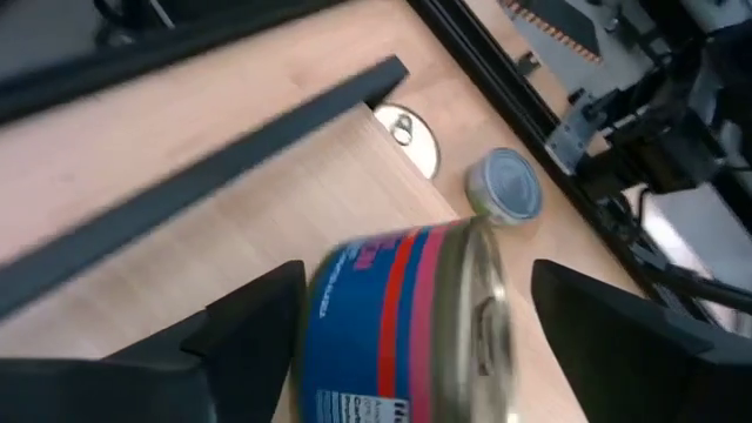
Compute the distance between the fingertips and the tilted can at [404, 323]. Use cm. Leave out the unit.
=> 2.6
